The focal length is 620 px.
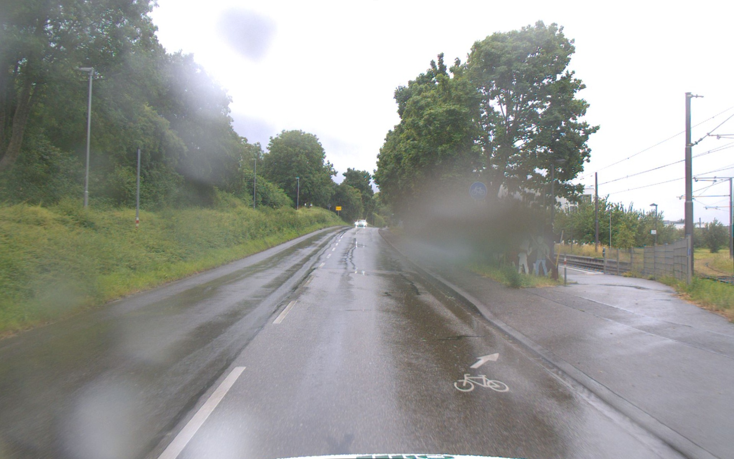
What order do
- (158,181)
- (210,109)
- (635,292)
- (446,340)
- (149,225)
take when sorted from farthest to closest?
(210,109) > (158,181) > (149,225) > (635,292) > (446,340)

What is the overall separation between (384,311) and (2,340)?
19.8 ft

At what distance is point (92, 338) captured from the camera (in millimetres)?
11239

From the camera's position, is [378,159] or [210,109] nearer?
[210,109]

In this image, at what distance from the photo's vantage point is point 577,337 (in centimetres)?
843

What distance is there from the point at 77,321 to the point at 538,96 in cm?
1860

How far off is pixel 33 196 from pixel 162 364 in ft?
72.3

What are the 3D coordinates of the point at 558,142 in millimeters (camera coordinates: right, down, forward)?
(7189, -3070, 23873)

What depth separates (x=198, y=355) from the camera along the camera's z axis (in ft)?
24.0

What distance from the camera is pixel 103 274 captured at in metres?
14.0

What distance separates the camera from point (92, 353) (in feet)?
36.9

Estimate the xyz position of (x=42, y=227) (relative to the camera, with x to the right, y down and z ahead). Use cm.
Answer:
(-840, 3, 1568)

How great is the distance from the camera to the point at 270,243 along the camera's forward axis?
33.7m

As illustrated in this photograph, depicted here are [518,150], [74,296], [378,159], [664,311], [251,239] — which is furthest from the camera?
[378,159]

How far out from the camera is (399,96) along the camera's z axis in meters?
46.2

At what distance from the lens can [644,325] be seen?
9.03m

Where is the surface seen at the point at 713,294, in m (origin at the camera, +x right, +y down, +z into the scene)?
(6.18, 1.19, 11.21)

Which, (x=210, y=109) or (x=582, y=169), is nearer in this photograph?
(x=582, y=169)

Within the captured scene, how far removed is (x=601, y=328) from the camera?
9.03 m

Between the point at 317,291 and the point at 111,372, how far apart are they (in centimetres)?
810

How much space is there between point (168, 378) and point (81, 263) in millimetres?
8071

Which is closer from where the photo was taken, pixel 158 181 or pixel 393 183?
pixel 158 181

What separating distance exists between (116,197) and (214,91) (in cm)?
1602
